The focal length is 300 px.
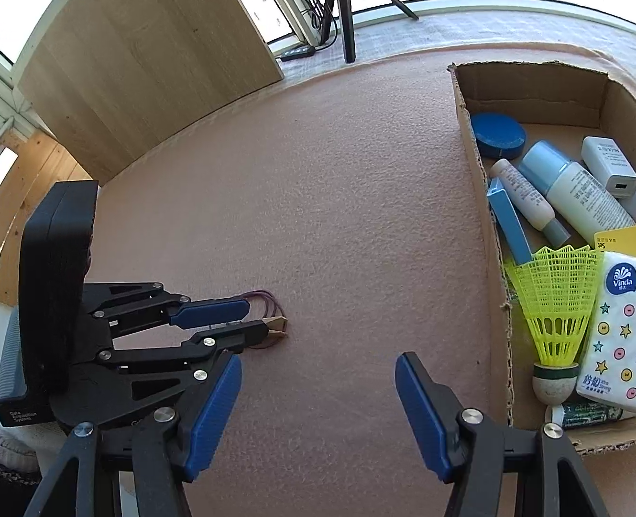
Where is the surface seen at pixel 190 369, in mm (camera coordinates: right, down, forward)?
(-69, 58, 139)

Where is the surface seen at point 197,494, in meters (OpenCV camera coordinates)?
(-0.102, 0.195, 0.173)

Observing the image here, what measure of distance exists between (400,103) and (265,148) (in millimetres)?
161

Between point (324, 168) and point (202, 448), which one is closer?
point (202, 448)

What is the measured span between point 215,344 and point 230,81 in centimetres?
43.9

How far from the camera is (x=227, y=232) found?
28.7 cm

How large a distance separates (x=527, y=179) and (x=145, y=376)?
0.26 metres

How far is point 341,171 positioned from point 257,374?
18.7 cm

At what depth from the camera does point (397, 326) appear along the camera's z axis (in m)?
0.18

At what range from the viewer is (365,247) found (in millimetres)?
216

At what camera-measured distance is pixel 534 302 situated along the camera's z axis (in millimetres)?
117

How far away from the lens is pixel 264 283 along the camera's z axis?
239mm

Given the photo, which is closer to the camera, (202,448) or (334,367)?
(202,448)

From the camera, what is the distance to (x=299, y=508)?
145 mm

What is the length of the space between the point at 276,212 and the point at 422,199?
0.429 ft

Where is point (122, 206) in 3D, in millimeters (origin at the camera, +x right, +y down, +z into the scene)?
(-368, -106, 463)

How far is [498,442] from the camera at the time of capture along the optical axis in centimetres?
5.6

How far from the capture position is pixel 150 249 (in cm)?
34.2

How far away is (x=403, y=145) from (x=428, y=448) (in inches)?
9.54

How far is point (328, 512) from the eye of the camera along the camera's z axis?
0.14 metres

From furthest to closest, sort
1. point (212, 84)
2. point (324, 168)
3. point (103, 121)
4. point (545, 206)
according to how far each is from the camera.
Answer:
1. point (103, 121)
2. point (212, 84)
3. point (324, 168)
4. point (545, 206)

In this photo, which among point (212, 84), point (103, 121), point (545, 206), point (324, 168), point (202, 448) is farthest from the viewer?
point (103, 121)

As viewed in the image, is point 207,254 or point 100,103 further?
point 100,103
